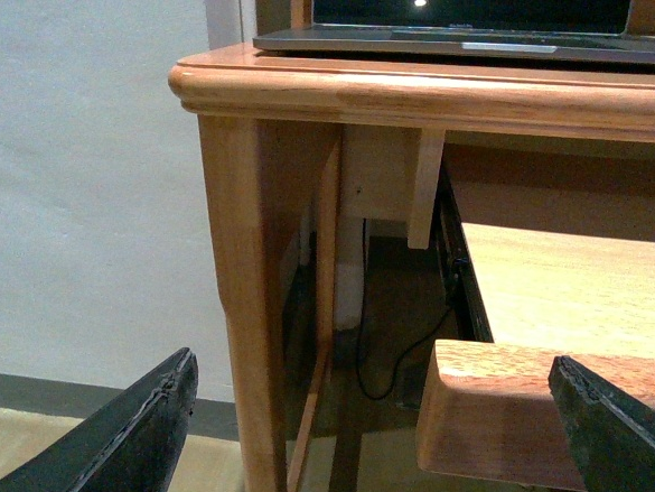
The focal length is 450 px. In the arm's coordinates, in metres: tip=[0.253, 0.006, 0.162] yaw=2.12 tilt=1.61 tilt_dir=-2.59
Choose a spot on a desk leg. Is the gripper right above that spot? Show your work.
Desk leg: at (250, 337)
Where the gripper would land: (361, 486)
Offset right in the image ≈ -0.071 m
Offset up in the image ≈ 0.217 m
Image right, in the arm's axes = (cos(yaw), sin(yaw)) = (cos(2.12), sin(2.12)) = (-0.522, 0.853)
Image up, in the arm's axes = (-sin(yaw), cos(yaw)) = (-0.853, -0.522)
Move = offset right · image right + offset up · image up = -0.071 · (-0.522, 0.853) + 0.217 · (-0.853, -0.522) = (-0.148, -0.174) m
Goal = tip + move = (0.253, 0.006) + (-0.148, -0.174) = (0.105, -0.168) m
Distance to move = √((-0.148)² + (-0.174)²) = 0.228 m
Lined up (within 0.02 m)? 0.228 ≥ 0.02, so no
